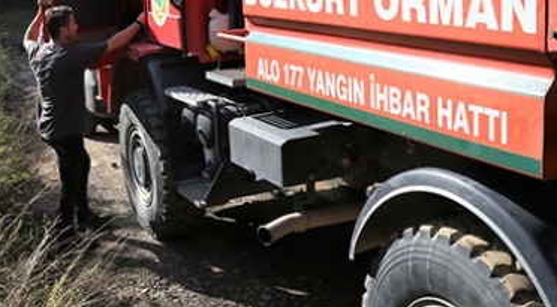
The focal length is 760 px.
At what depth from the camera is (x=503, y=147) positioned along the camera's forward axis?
264cm

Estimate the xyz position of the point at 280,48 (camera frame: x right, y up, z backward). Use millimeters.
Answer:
(11, 553, -4005)

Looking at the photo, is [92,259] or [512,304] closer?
[512,304]

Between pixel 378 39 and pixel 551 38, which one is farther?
pixel 378 39

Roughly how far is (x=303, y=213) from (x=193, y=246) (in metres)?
1.64

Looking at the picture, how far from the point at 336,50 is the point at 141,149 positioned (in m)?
2.67

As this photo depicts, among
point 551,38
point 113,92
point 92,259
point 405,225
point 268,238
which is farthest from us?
point 113,92

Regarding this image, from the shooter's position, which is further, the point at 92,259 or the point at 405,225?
the point at 92,259

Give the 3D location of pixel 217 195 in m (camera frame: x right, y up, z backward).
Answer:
(-0.40, -0.27, -4.99)

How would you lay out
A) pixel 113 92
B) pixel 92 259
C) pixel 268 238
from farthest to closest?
1. pixel 113 92
2. pixel 92 259
3. pixel 268 238

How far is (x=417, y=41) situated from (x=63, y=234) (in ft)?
11.4

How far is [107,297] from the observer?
4634 millimetres

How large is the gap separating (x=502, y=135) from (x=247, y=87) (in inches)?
82.6

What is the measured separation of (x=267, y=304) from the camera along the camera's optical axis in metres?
4.71

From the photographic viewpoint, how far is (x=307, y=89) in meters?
3.80

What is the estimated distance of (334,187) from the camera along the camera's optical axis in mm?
5645

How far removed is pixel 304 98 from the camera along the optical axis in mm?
3853

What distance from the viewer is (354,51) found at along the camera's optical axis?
3.42m

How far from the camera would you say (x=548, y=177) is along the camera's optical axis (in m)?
2.52

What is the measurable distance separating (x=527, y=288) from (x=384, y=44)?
1187 mm

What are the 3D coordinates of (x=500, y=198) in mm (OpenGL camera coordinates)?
(768, -154, -2694)

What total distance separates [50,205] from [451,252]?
4223 millimetres

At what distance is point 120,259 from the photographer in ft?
17.6
